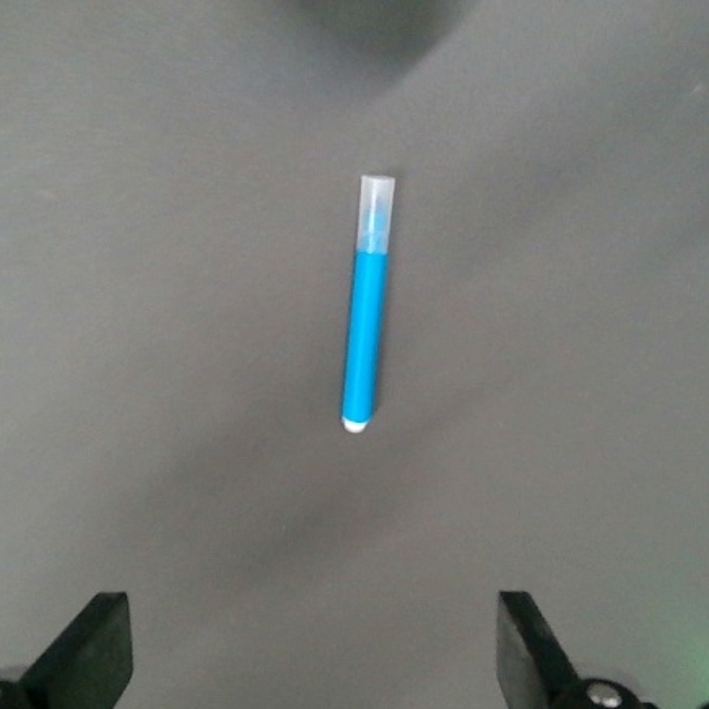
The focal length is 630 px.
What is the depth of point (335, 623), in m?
0.42
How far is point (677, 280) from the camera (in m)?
0.34
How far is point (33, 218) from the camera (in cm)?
28.8
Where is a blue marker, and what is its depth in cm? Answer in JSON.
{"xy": [366, 303], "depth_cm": 30.8}
